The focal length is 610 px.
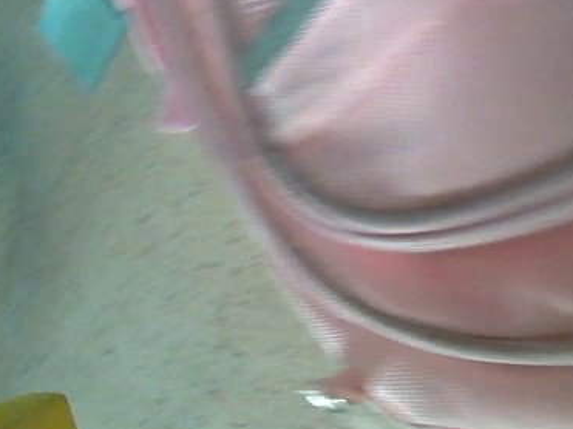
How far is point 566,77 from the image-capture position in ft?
0.299

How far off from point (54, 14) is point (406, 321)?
1.149ft

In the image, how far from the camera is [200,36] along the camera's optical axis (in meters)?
0.165

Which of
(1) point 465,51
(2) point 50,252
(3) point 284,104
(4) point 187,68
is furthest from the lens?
(2) point 50,252

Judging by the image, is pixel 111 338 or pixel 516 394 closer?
pixel 516 394

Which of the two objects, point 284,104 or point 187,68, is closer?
point 284,104

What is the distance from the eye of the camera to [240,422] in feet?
0.917

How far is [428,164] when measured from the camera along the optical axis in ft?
0.354

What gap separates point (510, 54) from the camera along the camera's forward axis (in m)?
0.095

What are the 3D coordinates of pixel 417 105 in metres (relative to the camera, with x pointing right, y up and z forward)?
(0.024, 0.020, 0.106)

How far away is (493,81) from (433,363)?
6.3 cm

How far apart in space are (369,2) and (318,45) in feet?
0.049

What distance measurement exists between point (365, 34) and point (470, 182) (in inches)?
1.31

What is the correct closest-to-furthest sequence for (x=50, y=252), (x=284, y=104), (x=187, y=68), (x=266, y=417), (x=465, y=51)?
1. (x=465, y=51)
2. (x=284, y=104)
3. (x=187, y=68)
4. (x=266, y=417)
5. (x=50, y=252)

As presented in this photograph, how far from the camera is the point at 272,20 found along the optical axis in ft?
0.425

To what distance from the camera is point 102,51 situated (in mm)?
362

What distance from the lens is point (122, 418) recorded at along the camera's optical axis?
333 mm

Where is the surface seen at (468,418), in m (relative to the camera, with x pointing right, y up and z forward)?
(0.039, -0.044, 0.125)

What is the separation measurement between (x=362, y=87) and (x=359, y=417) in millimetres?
164

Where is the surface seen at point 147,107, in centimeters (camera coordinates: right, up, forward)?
(-7.4, 5.8, 33.5)

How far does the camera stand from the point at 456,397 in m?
0.126

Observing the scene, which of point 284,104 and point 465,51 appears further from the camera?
point 284,104
